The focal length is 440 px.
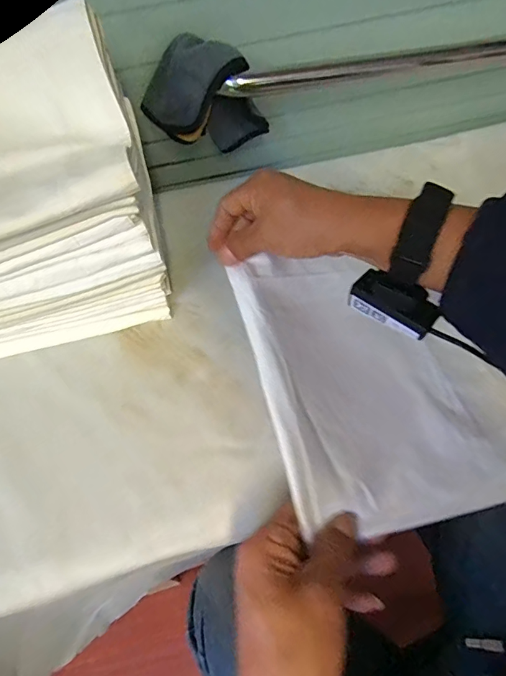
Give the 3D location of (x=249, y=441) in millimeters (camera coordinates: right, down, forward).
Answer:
(-3, 87, 368)

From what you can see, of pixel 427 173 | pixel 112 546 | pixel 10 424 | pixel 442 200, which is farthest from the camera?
pixel 427 173

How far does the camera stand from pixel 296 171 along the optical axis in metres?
0.553

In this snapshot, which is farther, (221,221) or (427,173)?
(427,173)

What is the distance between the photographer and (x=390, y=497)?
32.3 centimetres

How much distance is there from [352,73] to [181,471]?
43.0 centimetres

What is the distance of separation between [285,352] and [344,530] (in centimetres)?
14.1

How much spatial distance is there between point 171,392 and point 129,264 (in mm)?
118

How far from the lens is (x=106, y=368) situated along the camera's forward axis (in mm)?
402

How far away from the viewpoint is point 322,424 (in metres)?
0.345

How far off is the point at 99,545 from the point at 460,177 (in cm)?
58.2

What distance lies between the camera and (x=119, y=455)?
362 millimetres

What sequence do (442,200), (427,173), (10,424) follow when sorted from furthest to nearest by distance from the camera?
(427,173), (10,424), (442,200)

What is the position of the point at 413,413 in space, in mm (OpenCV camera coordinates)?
(135, 64, 367)

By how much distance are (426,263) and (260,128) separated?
0.950 ft

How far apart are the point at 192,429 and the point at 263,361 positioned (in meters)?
0.086

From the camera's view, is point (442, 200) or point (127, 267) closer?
point (442, 200)

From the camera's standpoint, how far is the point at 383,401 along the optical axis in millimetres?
372

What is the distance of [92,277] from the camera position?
1.148ft

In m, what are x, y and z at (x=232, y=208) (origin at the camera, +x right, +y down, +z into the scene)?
(-0.018, -0.115, 0.386)

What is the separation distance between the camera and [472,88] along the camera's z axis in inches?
24.01

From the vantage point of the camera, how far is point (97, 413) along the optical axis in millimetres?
382

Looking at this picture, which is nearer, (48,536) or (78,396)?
(48,536)
